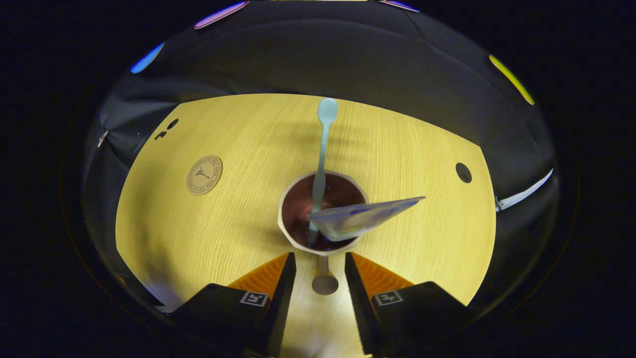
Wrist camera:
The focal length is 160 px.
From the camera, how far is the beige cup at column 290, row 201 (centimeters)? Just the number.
14.6
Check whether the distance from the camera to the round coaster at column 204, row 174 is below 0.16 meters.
no
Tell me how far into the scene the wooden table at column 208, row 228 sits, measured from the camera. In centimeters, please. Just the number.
21.2
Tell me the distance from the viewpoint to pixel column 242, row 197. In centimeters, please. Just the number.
23.7
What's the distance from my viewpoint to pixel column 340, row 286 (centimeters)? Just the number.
17.8
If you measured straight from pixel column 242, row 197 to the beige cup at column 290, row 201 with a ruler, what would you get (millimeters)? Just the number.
135
